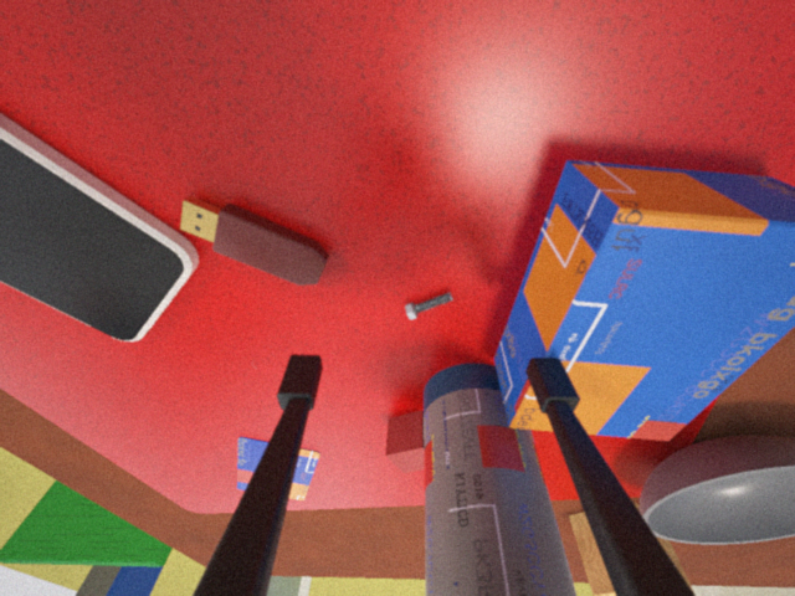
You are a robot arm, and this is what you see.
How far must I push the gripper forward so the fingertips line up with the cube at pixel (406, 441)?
2.7 cm
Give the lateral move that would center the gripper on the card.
10.8 cm to the left
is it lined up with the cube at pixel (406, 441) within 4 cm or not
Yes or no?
no
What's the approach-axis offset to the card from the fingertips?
4.9 cm
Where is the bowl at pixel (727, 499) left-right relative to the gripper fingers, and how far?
20.5 cm to the right
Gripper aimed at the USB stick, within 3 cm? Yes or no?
no
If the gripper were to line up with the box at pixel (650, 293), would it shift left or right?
right
